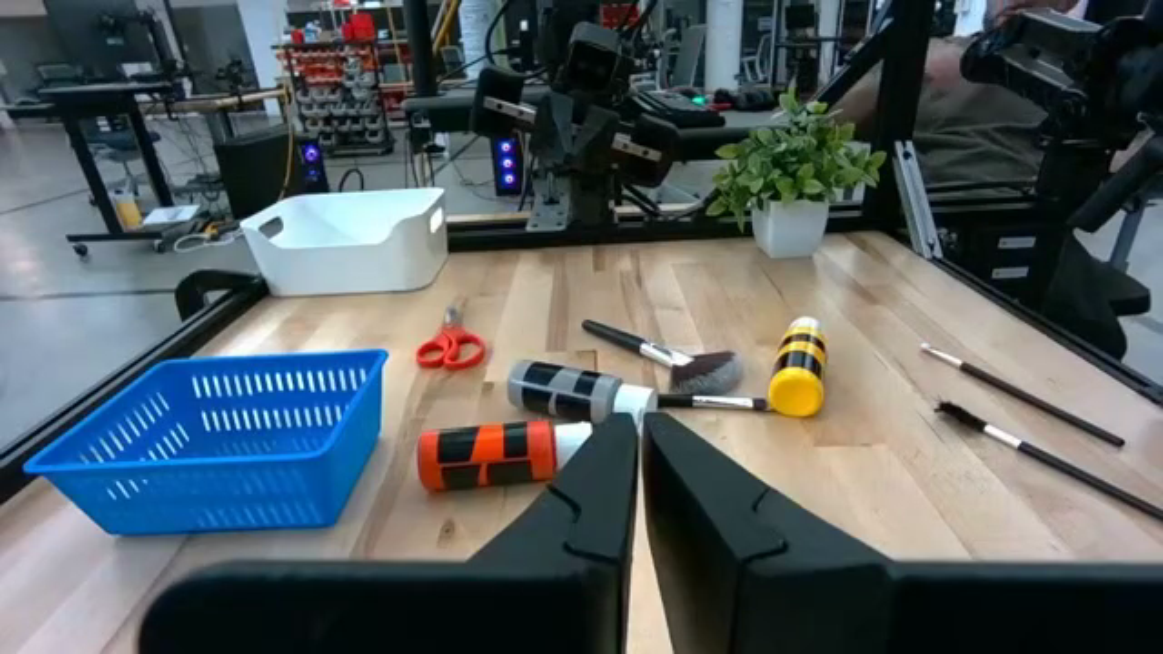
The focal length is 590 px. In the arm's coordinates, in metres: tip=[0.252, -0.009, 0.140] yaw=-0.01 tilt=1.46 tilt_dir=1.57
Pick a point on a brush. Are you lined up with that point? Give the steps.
Brush: pixel (704, 373)
Where the gripper would land if lowered vertically: below the picture
Error right in the picture: about 0.062 m
Error up in the picture: about 0.273 m
Picture right, in the arm's axes = (cos(yaw), sin(yaw)) = (cos(-0.01), sin(-0.01)) = (1.000, -0.010)
Picture up, in the arm's axes = (-sin(yaw), cos(yaw)) = (0.010, 1.000)
Move = error right * picture right + error up * picture up = 0.062 * (1.000, -0.010) + 0.273 * (0.010, 1.000) = (0.065, 0.272) m
Goal = tip + move = (0.252, -0.009) + (0.065, 0.272) = (0.317, 0.263) m
Distance to move = sqrt(0.065^2 + 0.272^2) = 0.280 m
Lined up (within 0.02 m)? 0.280 >= 0.02, so no
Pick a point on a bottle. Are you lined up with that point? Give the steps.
Bottle: pixel (796, 375)
Where the gripper would land if lowered vertically: below the picture
Error right in the picture: about 0.116 m
Error up in the picture: about 0.238 m
Picture right, in the arm's axes = (cos(yaw), sin(yaw)) = (cos(-0.01), sin(-0.01)) = (1.000, -0.010)
Picture up, in the arm's axes = (-sin(yaw), cos(yaw)) = (0.010, 1.000)
Move = error right * picture right + error up * picture up = 0.116 * (1.000, -0.010) + 0.238 * (0.010, 1.000) = (0.118, 0.237) m
Goal = tip + move = (0.252, -0.009) + (0.118, 0.237) = (0.370, 0.228) m
Distance to move = sqrt(0.118^2 + 0.237^2) = 0.265 m
Lined up (within 0.02 m)? 0.265 >= 0.02, so no
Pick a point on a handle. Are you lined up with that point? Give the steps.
Handle: pixel (627, 342)
Where the gripper would land if lowered vertically: below the picture
Error right in the picture: about 0.012 m
Error up in the picture: about 0.339 m
Picture right, in the arm's axes = (cos(yaw), sin(yaw)) = (cos(-0.01), sin(-0.01)) = (1.000, -0.010)
Picture up, in the arm's axes = (-sin(yaw), cos(yaw)) = (0.010, 1.000)
Move = error right * picture right + error up * picture up = 0.012 * (1.000, -0.010) + 0.339 * (0.010, 1.000) = (0.015, 0.339) m
Goal = tip + move = (0.252, -0.009) + (0.015, 0.339) = (0.267, 0.330) m
Distance to move = sqrt(0.015^2 + 0.339^2) = 0.339 m
Lined up (within 0.02 m)? 0.339 >= 0.02, so no
